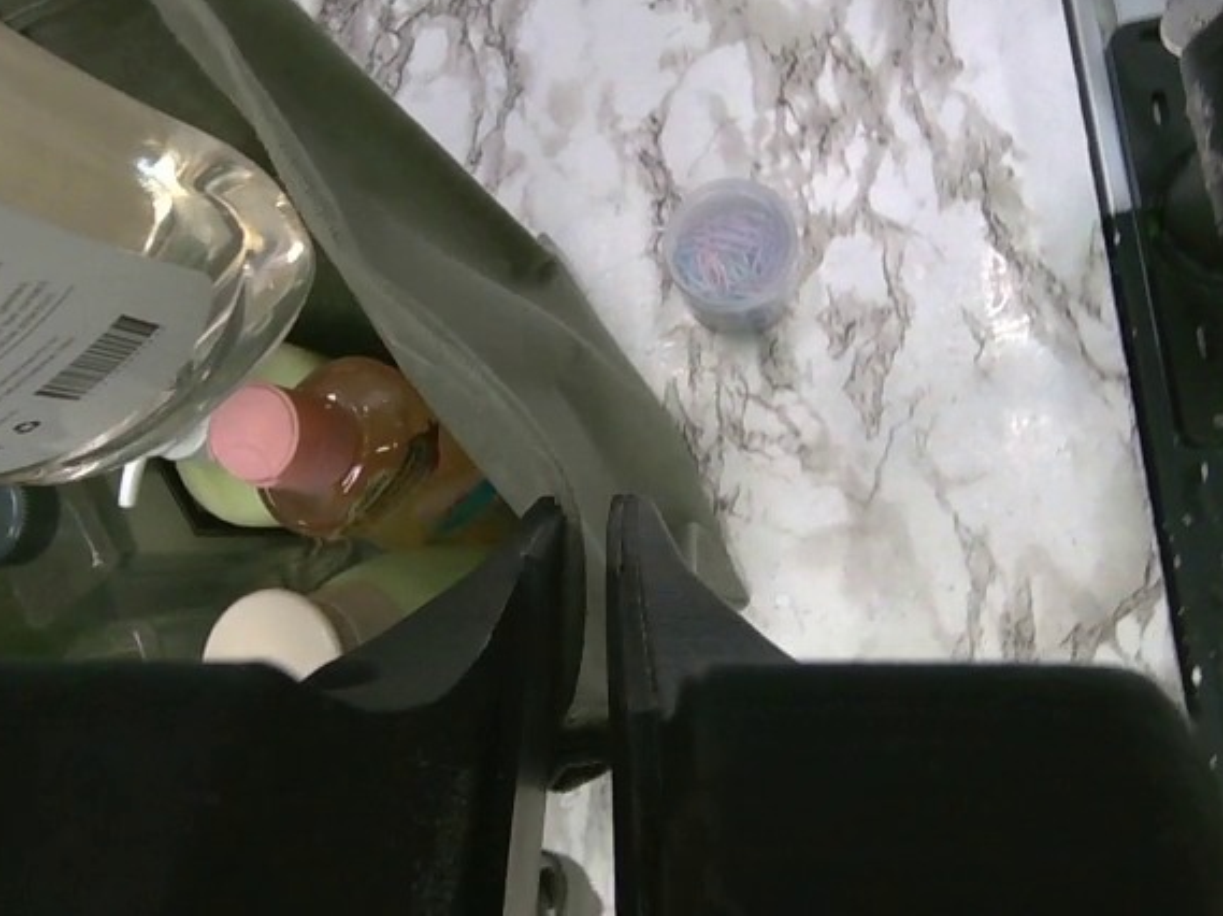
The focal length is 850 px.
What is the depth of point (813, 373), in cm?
40.7
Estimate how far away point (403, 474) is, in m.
0.28
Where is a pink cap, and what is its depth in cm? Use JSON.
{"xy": [276, 437], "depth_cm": 23.6}
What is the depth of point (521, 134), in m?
0.46
